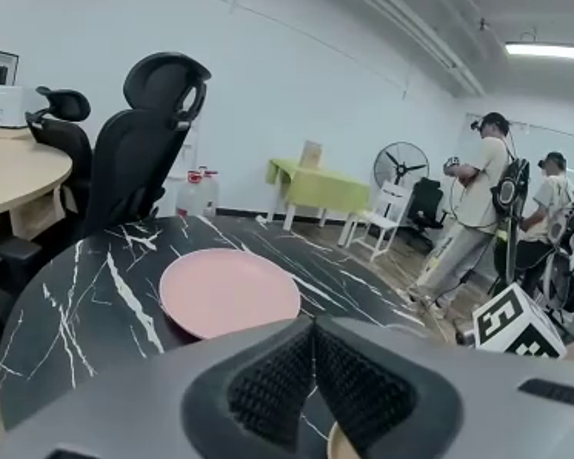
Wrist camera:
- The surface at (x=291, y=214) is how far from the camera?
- About 2168 millimeters.
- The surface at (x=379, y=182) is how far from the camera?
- About 3049 millimeters.
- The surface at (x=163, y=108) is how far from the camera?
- About 524 millimeters.
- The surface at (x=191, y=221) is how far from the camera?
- About 666 millimeters.
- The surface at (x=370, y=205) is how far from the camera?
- About 3215 millimeters.
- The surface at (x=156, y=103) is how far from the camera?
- About 493 millimeters.
